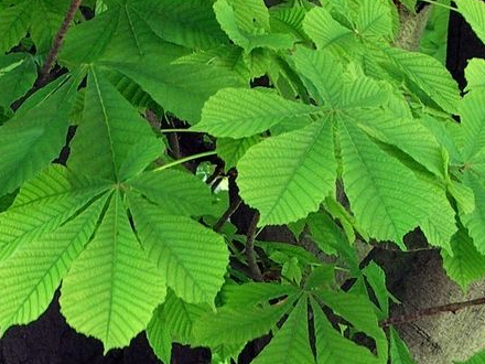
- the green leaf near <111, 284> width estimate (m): 0.1
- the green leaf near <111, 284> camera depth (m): 1.7
